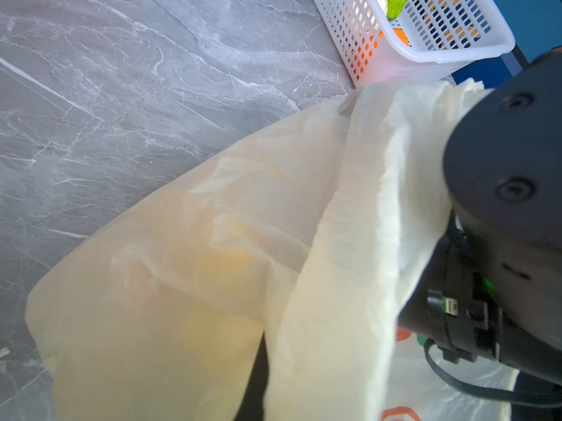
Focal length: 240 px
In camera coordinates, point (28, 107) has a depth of 23 cm.
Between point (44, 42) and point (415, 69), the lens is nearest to point (44, 42).
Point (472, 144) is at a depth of 6 cm.
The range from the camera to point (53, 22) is 26 cm.
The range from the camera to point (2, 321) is 19 cm.
